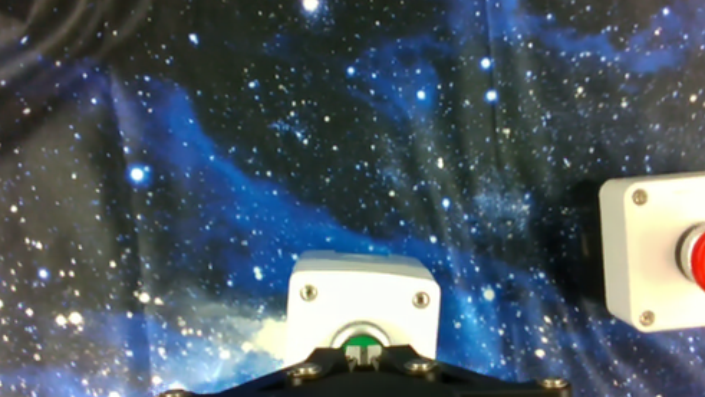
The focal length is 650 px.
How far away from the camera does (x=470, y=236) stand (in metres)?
0.37

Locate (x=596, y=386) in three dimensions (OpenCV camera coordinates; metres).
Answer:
(0.141, 0.108, 0.373)

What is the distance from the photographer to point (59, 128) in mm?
359

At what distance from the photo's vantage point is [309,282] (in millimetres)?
296

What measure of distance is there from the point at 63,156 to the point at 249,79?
109 mm

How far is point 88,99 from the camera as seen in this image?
1.174 feet

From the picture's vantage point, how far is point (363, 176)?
36.4 centimetres

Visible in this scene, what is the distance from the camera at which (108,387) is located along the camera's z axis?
36.9 cm

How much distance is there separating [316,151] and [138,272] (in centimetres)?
12.0

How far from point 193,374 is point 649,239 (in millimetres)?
252

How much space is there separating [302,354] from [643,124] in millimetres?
230

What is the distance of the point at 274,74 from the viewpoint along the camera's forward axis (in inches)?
14.14

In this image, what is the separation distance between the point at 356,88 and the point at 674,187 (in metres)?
0.17

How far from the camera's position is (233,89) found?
359mm

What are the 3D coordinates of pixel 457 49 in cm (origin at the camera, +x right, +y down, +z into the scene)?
(5.9, -8.3, 36.0)

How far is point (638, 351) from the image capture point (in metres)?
0.37

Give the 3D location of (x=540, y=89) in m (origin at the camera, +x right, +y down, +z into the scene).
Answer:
(0.106, -0.061, 0.363)

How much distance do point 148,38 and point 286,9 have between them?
7.6cm
